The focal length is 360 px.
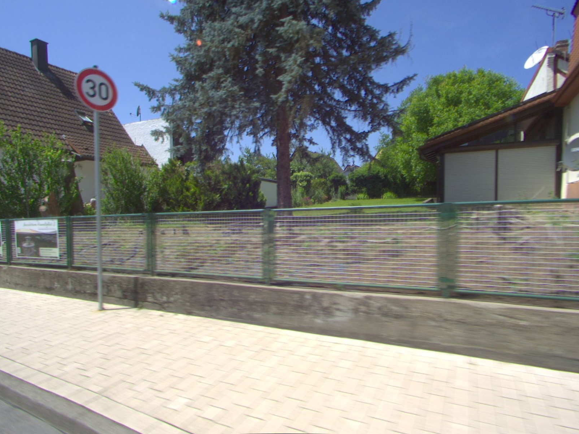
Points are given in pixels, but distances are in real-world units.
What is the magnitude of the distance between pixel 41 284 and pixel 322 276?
544cm

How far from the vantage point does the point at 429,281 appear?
3859 millimetres

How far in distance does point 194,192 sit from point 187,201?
1.75 feet

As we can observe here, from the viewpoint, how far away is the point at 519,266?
11.4ft

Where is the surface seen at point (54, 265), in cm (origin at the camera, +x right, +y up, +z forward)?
(-443, -88, 658)

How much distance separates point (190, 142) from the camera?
33.9 feet

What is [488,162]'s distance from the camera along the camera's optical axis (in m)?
14.2

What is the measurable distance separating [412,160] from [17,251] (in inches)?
955

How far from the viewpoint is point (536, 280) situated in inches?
141

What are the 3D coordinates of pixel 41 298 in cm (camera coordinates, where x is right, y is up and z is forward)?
(-430, -135, 604)

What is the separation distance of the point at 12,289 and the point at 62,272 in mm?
1577

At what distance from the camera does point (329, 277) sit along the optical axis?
442 cm

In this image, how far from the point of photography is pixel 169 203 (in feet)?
51.9

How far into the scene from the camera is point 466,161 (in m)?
14.6

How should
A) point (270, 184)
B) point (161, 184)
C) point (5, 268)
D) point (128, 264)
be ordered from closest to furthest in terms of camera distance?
point (128, 264), point (5, 268), point (161, 184), point (270, 184)

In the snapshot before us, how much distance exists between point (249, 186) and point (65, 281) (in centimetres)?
1008

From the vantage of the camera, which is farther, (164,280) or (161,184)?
(161,184)

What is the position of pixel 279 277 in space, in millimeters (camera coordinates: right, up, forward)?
(-134, -764, 4620)

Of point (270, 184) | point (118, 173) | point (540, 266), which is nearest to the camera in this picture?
point (540, 266)

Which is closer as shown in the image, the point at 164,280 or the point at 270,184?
the point at 164,280

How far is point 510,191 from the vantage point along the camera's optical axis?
548 inches

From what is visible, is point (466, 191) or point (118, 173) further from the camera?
point (466, 191)

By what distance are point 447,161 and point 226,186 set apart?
925 cm
